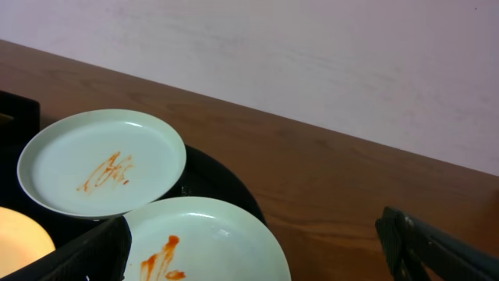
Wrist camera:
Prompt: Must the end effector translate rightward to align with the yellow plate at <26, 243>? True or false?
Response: false

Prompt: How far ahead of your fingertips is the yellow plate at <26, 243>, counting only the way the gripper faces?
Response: Still 92 mm.

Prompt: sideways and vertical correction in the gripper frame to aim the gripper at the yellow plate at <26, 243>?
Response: It's 197 mm to the left and 106 mm down in the gripper's frame.

